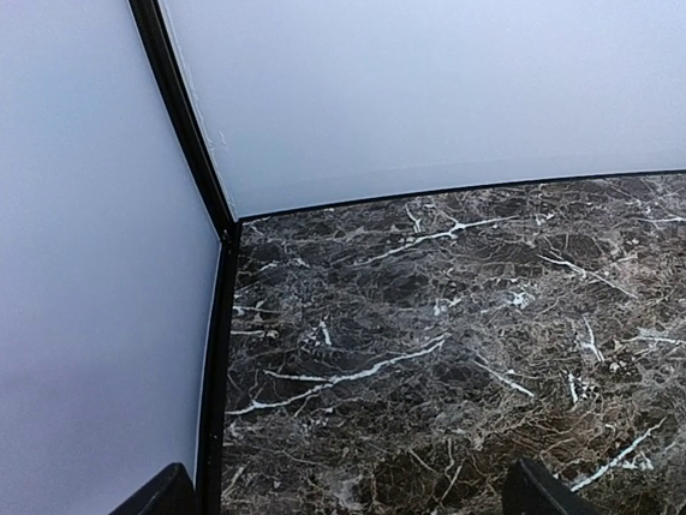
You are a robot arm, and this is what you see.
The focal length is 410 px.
**Estimate how far from the lens point 469,412 is. Report lengths in cm. Just the number.**
43.0

**Please determine whether point 90,513 is closer to the camera than point 64,204.**
Yes.

**Seen from the camera, which is farther off, point 570,455 or point 531,166?**
point 531,166

